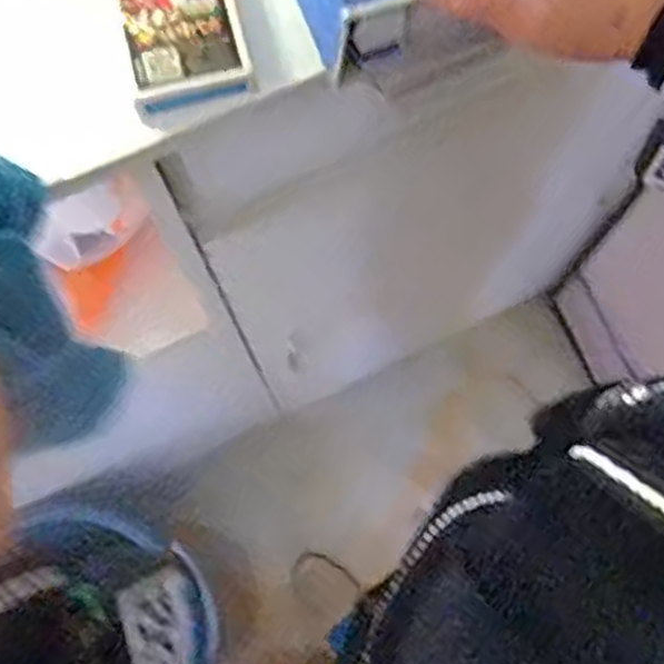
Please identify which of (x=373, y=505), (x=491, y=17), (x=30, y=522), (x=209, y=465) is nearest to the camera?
(x=30, y=522)

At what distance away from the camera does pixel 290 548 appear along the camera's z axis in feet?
4.254

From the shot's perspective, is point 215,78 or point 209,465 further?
point 209,465

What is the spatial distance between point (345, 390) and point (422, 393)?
4.98 inches

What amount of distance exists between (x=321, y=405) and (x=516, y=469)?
86.1 centimetres

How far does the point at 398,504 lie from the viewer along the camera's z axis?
1294mm

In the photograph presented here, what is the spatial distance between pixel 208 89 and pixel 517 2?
0.501ft

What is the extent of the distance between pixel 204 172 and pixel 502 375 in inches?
33.59

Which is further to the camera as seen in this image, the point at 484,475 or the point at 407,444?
the point at 407,444

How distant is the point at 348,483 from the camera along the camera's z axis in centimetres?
129.0

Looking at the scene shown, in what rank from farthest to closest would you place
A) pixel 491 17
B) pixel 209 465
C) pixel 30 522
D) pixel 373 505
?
pixel 373 505 → pixel 209 465 → pixel 491 17 → pixel 30 522

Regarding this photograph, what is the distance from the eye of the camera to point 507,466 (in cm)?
39.4

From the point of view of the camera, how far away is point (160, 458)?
1133 mm

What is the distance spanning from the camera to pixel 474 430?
1.304m

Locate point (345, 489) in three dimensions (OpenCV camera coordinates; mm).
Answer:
(23, 247, 1290)

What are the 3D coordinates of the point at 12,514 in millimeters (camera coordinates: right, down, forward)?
(-104, 59, 277)

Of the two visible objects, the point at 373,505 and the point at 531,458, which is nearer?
the point at 531,458

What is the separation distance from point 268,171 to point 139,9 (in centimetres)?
17.4

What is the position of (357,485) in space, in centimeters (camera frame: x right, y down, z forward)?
(4.2, 24.0, 129.1)

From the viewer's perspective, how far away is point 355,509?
1.295m

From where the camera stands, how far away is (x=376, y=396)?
4.130ft

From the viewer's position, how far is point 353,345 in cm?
122.6

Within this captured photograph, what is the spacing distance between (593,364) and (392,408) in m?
0.312
